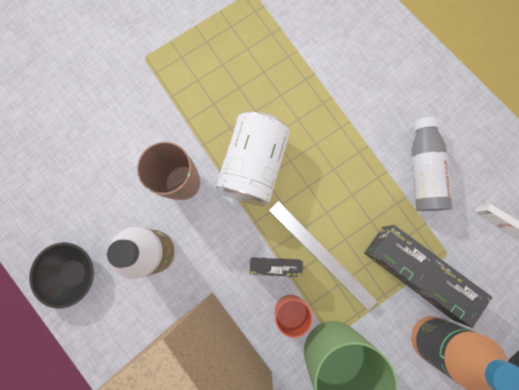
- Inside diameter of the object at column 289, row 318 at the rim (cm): 4 cm
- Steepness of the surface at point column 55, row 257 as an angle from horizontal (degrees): 46 deg
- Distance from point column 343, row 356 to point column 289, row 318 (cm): 9 cm
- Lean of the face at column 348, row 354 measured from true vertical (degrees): 90 deg
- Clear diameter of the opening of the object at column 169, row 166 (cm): 6 cm
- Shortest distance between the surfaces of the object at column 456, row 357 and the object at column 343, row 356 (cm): 6 cm
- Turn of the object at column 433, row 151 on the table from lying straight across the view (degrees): 89 deg
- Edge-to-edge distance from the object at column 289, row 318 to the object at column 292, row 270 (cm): 3 cm
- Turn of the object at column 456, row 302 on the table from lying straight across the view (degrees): 38 deg
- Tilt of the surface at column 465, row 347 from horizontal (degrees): 60 deg
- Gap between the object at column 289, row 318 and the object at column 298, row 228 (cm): 5 cm
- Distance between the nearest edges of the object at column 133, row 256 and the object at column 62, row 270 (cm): 5 cm
